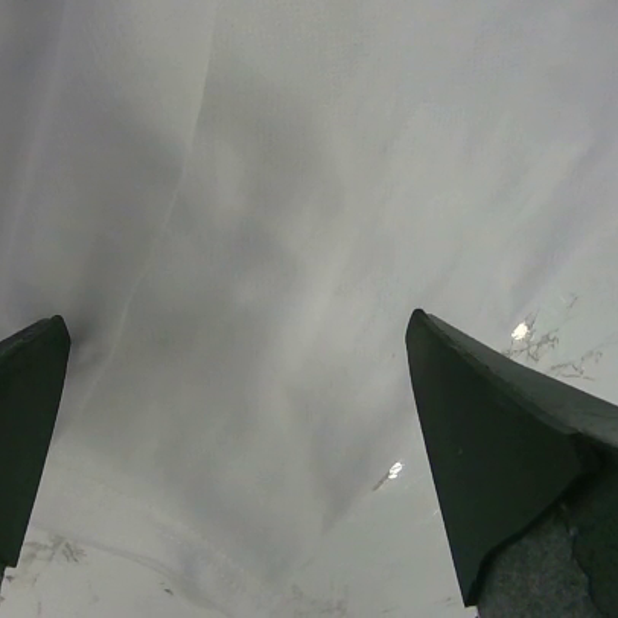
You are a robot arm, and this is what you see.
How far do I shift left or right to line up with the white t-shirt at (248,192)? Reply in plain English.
Measured sideways from the fingers, the position of the white t-shirt at (248,192) is 0.004 m to the right.
